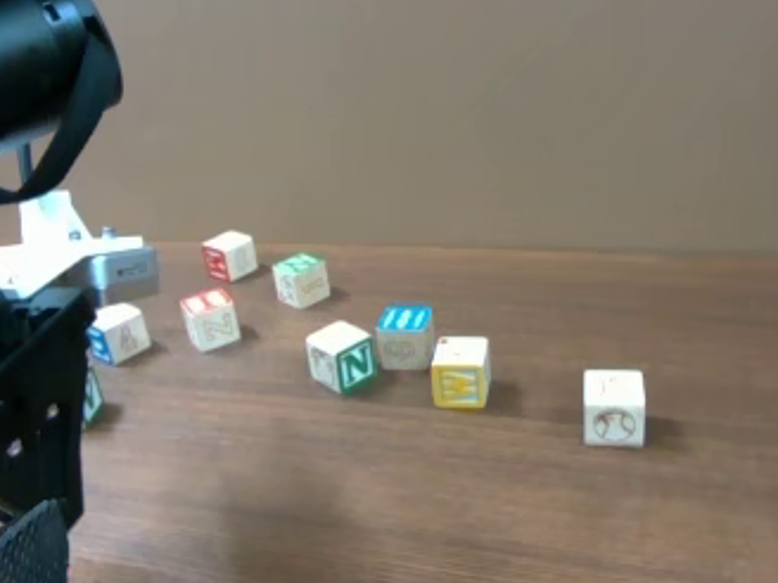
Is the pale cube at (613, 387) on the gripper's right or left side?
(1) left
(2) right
2
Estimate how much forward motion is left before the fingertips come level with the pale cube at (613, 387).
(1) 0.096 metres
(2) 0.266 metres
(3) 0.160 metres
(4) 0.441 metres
2
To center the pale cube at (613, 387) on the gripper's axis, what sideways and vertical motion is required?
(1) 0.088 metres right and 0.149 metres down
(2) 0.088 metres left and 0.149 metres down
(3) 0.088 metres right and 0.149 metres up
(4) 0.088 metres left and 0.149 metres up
1
